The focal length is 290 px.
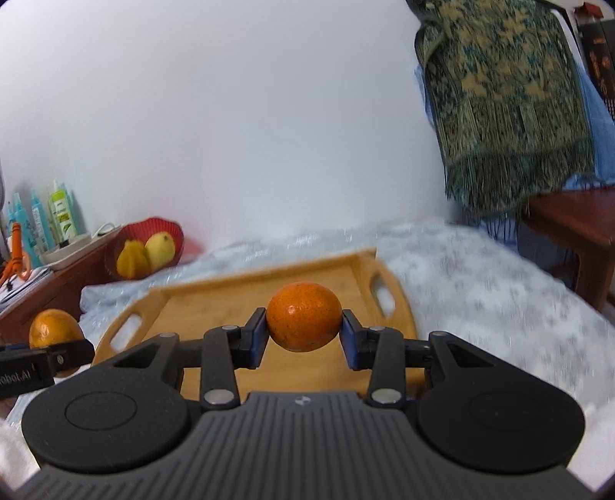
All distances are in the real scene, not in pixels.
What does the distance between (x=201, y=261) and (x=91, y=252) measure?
0.988 feet

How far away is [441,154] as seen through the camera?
67.5 cm

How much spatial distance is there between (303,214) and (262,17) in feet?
1.853

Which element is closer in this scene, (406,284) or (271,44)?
(406,284)

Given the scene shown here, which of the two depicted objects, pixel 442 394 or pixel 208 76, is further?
pixel 208 76

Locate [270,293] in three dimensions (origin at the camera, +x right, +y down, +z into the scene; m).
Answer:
(-0.049, 0.068, 0.403)

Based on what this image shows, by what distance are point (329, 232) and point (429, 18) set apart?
63.9 centimetres

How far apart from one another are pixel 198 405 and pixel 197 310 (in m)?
0.368

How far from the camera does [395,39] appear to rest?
0.594 meters

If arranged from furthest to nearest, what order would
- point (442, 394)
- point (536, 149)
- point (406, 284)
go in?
point (536, 149) > point (406, 284) > point (442, 394)

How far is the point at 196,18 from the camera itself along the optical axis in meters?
0.572

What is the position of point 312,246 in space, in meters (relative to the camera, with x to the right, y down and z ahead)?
(0.016, 0.002, 0.590)

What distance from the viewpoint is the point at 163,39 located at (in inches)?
23.16

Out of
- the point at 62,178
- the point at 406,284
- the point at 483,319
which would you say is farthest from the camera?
the point at 62,178

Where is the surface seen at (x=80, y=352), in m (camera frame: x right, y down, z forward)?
(-0.144, 0.068, 0.132)

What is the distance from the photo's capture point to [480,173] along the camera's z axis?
0.550 m

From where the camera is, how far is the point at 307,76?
0.641m

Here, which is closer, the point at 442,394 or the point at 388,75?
the point at 442,394

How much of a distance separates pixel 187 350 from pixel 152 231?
726 mm

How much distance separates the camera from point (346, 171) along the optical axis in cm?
72.3

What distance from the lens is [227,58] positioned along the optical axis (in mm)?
621

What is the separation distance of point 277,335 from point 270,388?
0.144m

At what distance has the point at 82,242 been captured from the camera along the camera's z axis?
57.0cm
